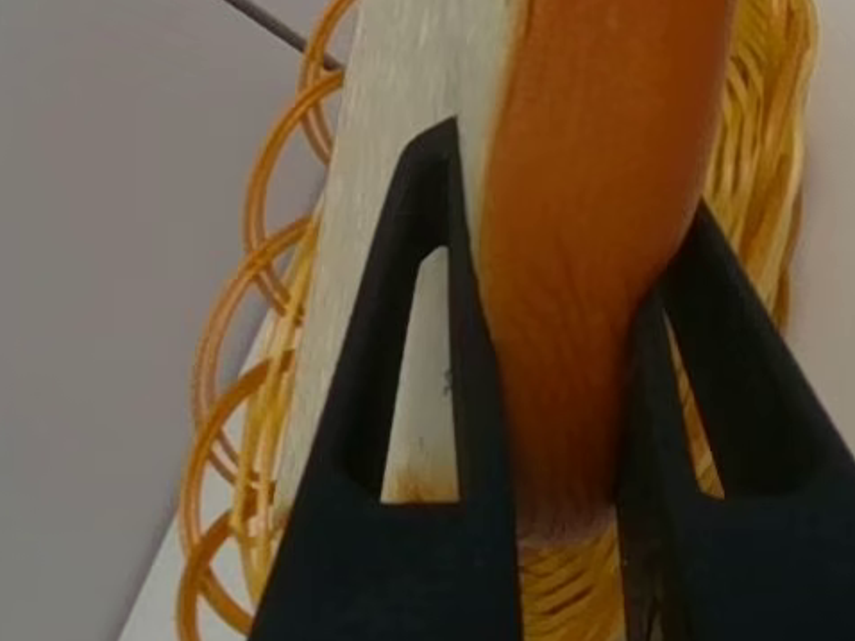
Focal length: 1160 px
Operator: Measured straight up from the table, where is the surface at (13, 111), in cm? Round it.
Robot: 10 centimetres
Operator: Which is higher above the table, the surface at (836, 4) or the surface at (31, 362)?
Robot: the surface at (31, 362)
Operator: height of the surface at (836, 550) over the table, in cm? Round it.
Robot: 12 centimetres
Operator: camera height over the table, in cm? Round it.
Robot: 20 centimetres
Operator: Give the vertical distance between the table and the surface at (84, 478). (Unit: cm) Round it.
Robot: 4 centimetres
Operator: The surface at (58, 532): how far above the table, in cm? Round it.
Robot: 4 centimetres
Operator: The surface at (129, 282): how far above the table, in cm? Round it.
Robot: 5 centimetres
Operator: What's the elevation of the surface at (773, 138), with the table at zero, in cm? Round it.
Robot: 4 centimetres
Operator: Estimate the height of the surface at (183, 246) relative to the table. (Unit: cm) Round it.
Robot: 4 centimetres
